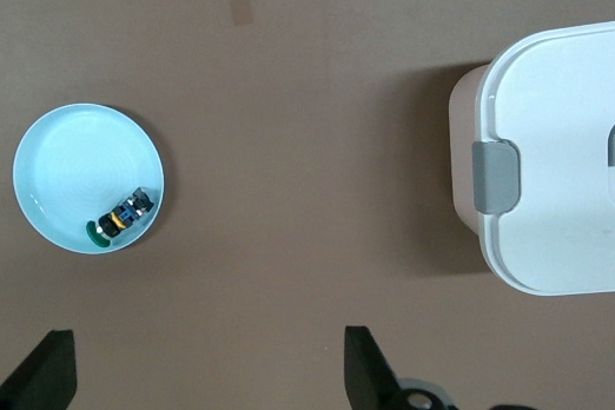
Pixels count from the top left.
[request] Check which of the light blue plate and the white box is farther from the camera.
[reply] light blue plate
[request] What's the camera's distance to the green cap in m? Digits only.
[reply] 0.53
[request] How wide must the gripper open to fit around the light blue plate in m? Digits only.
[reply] 0.19
